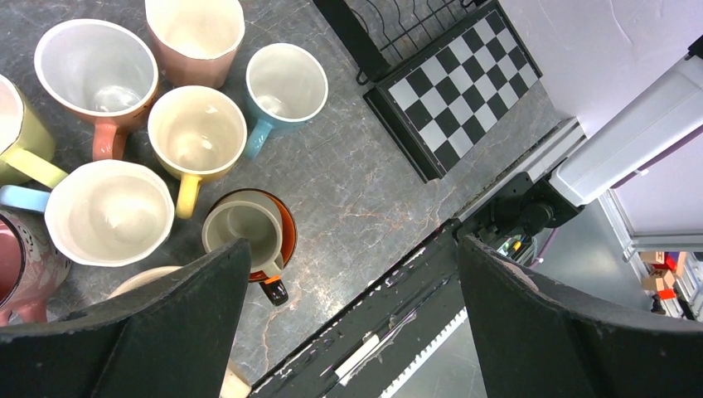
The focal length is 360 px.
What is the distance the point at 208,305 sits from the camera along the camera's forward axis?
106mm

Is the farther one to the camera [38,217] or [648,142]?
[648,142]

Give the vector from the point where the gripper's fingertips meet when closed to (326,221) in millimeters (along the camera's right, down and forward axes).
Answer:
(-38, 9, 313)

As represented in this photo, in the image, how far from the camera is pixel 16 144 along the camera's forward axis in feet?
0.84

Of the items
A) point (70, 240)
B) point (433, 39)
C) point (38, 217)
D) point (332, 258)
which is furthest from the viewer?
point (433, 39)

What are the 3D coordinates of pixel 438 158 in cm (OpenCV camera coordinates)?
(11.6, -5.8, 50.7)

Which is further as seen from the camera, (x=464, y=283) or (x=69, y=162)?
(x=69, y=162)

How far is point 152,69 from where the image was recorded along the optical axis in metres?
0.31

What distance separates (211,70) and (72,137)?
0.16 m

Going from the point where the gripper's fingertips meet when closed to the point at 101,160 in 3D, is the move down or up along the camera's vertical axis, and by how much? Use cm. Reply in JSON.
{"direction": "up", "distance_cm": 5.2}

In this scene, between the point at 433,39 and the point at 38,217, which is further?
the point at 433,39

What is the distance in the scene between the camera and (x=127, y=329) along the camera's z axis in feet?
0.23

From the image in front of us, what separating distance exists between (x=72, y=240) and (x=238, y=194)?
12.4 centimetres

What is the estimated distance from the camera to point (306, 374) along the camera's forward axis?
1.398ft

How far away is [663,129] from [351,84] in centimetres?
35.6

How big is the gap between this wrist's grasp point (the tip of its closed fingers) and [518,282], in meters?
0.07

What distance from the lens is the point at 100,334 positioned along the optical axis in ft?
0.20

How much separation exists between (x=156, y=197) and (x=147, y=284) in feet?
0.83

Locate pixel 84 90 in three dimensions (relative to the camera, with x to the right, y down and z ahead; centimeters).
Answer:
(-26.4, -10.6, 34.4)

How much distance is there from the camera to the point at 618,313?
7.3cm

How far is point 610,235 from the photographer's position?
713 mm

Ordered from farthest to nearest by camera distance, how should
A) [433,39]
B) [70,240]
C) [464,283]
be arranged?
[433,39] → [70,240] → [464,283]

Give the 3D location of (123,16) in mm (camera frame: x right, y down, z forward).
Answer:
(-258, -202, 390)

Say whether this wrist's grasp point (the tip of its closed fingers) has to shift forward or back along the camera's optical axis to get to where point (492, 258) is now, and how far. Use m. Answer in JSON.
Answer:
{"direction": "back", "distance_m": 0.035}

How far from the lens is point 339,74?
1.635 ft

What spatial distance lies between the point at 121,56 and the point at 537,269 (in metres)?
0.65

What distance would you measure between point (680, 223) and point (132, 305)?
90.3 cm
